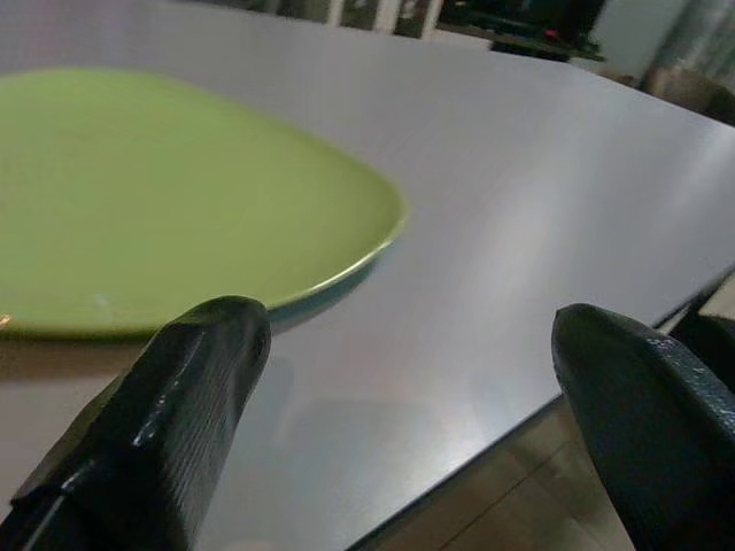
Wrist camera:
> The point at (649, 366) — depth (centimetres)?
roughly 7.1 centimetres
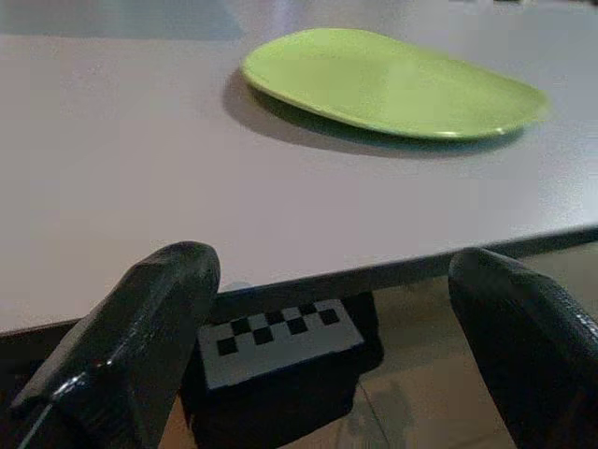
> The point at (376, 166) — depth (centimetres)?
roughly 22.9 centimetres
